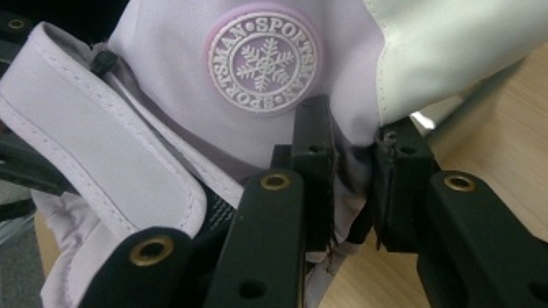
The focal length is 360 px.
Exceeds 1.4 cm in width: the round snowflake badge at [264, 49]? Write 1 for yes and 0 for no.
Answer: 1
